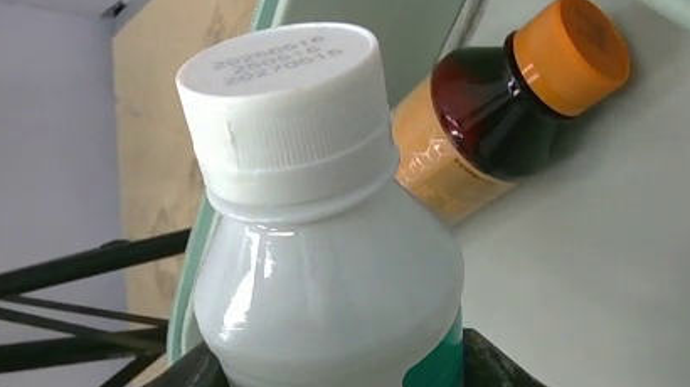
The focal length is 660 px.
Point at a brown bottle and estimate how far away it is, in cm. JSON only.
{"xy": [477, 125], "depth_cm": 18.4}
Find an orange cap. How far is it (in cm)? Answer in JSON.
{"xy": [571, 54], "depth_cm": 16.4}
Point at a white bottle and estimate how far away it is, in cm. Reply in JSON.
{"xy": [329, 286], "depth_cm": 10.0}
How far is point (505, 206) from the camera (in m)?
0.226
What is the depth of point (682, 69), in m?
0.175
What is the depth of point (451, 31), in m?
0.233
